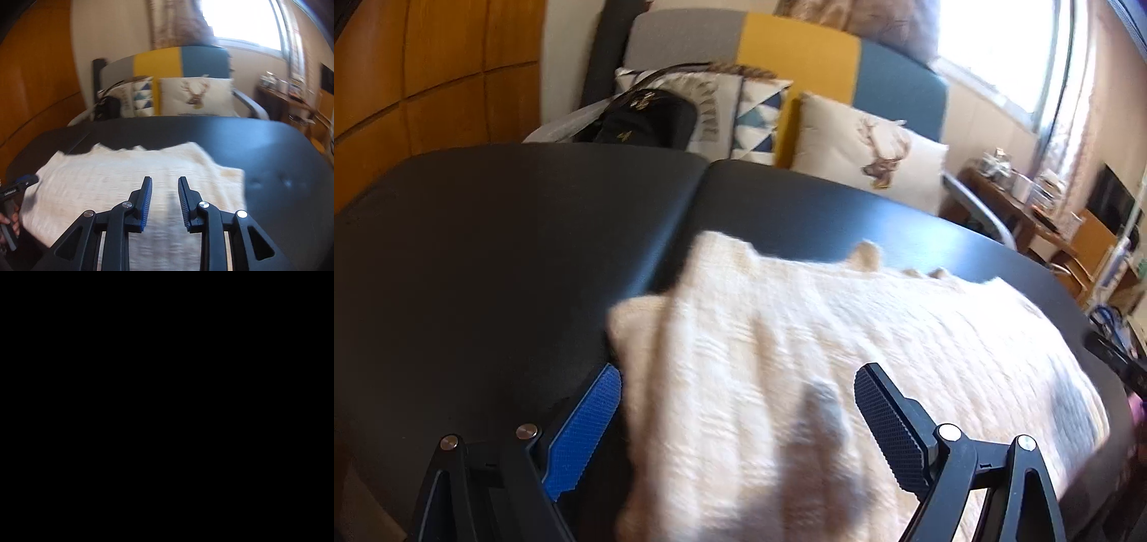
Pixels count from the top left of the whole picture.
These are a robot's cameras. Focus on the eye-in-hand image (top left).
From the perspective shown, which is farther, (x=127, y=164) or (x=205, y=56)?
(x=205, y=56)

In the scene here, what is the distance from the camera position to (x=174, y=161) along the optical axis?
232 millimetres

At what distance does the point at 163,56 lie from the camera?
81.9cm

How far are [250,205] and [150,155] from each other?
0.217 m

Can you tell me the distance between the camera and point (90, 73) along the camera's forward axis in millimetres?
1166

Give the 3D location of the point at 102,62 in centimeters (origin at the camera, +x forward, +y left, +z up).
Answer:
(100.0, 63.8, 85.7)

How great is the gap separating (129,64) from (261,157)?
1.101m

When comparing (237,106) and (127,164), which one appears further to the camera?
(237,106)

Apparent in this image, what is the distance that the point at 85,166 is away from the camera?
23.1cm

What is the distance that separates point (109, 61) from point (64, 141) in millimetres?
1089

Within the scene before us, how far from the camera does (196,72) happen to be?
81.3 cm

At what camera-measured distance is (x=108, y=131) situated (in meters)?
0.451

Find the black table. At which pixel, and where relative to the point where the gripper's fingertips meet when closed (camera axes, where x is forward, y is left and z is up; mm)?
[271, 150], offset (124, -284, 24)

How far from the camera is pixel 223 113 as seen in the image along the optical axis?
0.774 meters

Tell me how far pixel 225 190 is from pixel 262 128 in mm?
331

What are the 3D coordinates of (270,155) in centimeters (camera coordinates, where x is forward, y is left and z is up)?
(24.1, -26.9, -2.4)

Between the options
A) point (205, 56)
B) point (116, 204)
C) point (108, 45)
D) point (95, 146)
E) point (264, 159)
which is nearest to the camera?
point (116, 204)

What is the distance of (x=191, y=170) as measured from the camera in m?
0.202
